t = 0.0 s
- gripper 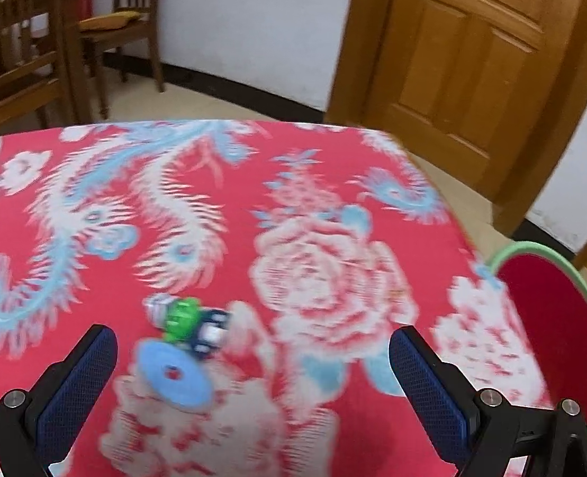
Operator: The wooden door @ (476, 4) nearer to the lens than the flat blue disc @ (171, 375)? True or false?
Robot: false
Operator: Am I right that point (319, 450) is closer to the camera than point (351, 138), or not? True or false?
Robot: true
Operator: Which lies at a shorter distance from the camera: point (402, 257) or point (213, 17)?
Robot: point (402, 257)
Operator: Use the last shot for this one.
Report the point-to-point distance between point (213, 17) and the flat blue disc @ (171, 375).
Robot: 1.631 m
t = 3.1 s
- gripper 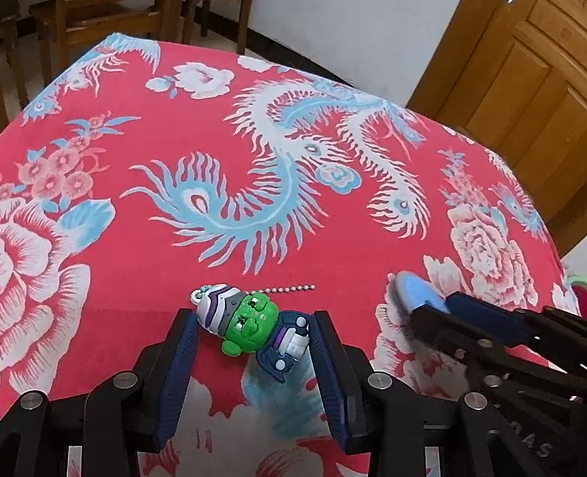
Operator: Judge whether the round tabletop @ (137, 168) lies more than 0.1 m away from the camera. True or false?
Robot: true
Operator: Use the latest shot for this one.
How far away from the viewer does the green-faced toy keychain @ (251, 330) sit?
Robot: 0.112 m
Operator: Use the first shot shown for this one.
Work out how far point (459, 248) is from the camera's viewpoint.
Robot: 0.270 m
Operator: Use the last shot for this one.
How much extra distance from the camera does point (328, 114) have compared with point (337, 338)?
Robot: 0.194 m
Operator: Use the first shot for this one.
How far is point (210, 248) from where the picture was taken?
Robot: 0.222 m
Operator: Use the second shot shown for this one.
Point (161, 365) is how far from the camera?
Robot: 0.080 m
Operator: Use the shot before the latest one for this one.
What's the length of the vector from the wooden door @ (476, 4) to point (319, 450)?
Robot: 1.526 m
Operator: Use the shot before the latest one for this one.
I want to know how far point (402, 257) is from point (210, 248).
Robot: 0.148 m
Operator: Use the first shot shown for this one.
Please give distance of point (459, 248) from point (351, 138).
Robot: 0.179 m
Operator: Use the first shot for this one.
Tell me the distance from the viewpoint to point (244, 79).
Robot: 1.450 m
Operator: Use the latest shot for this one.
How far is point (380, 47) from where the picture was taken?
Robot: 1.250 m
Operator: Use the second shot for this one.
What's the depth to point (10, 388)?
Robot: 0.089 m
